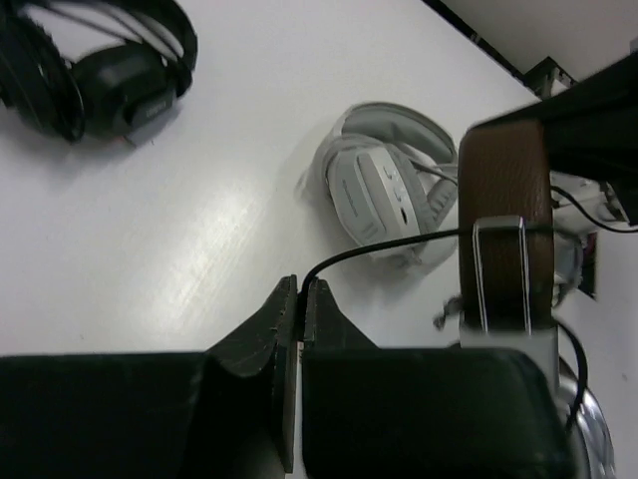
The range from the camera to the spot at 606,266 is 24.0 in.
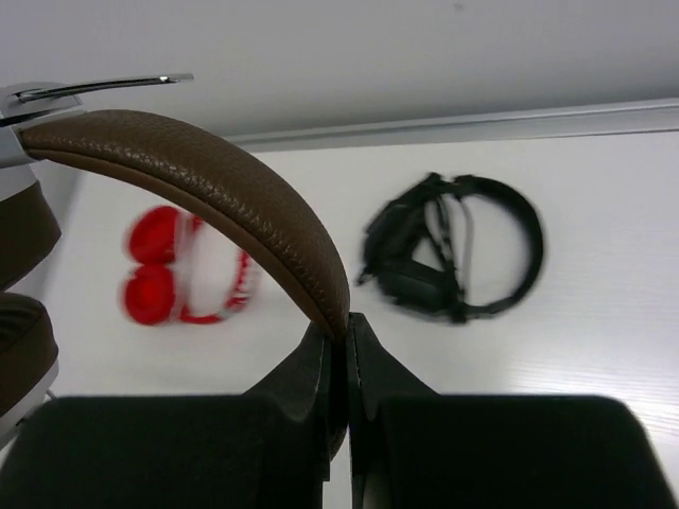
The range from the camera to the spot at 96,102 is 25.6 in.
